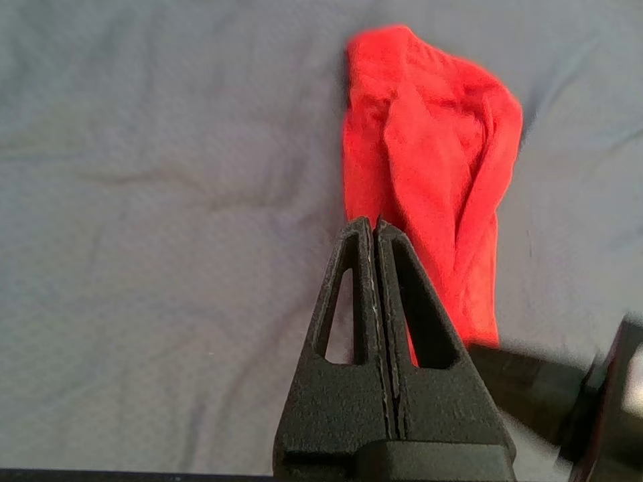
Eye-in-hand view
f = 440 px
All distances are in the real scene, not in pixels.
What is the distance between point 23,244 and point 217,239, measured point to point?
0.110 m
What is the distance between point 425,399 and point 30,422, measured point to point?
0.247 m
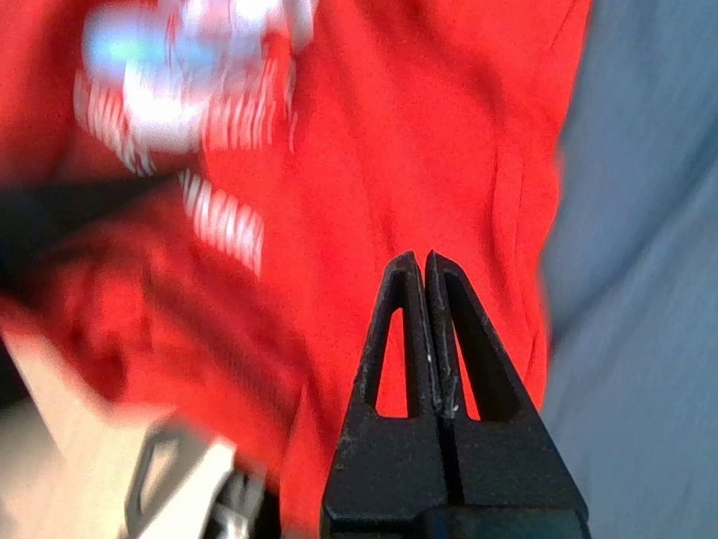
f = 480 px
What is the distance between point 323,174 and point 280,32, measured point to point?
0.059 m
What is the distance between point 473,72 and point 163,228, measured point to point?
0.150 m
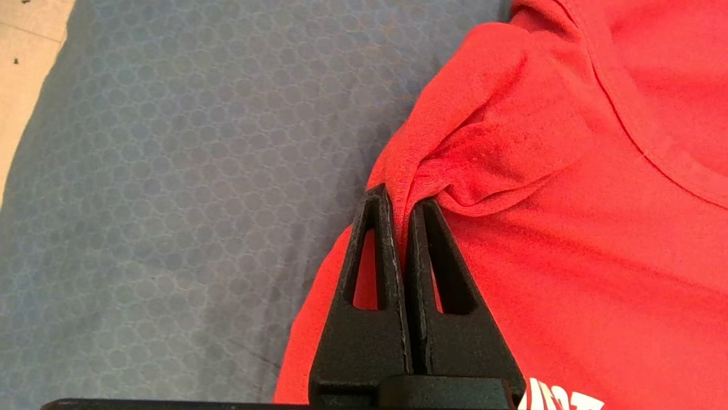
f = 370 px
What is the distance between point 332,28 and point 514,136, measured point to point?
0.081 m
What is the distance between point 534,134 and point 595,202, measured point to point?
0.038 m
